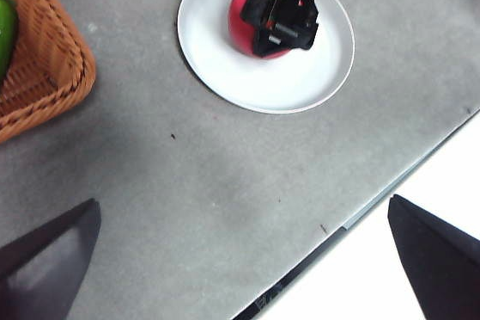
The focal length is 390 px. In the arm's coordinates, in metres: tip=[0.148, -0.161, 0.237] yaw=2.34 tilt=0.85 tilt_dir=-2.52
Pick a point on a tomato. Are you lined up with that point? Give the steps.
Tomato: at (241, 27)
Going straight down, the gripper lands at: (203, 276)
Error right in the picture ≈ 0.022 m
Error up in the picture ≈ 0.211 m
Picture right, in the arm's axes = (cos(yaw), sin(yaw)) = (cos(2.34), sin(2.34)) = (-0.696, 0.718)
Picture up, in the arm's axes = (-sin(yaw), cos(yaw)) = (-0.718, -0.696)
Move = error right · picture right + error up · picture up = 0.022 · (-0.696, 0.718) + 0.211 · (-0.718, -0.696) = (-0.167, -0.131) m
Goal = tip + move = (0.148, -0.161) + (-0.167, -0.131) = (-0.019, -0.292) m
Distance to move = √((-0.167)² + (-0.131)²) = 0.212 m
Lined up (within 0.02 m)? 0.212 ≥ 0.02, so no
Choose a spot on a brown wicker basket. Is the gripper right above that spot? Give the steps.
Brown wicker basket: at (41, 78)
Going straight down, the gripper lands at: (203, 276)
Error right in the picture ≈ -0.150 m
Error up in the picture ≈ 0.158 m
Picture right, in the arm's axes = (cos(yaw), sin(yaw)) = (cos(2.34), sin(2.34)) = (-0.696, 0.718)
Picture up, in the arm's axes = (-sin(yaw), cos(yaw)) = (-0.718, -0.696)
Move = error right · picture right + error up · picture up = -0.150 · (-0.696, 0.718) + 0.158 · (-0.718, -0.696) = (-0.009, -0.218) m
Goal = tip + move = (0.148, -0.161) + (-0.009, -0.218) = (0.139, -0.379) m
Distance to move = √((-0.009)² + (-0.218)²) = 0.218 m
Lined up (within 0.02 m)? 0.218 ≥ 0.02, so no
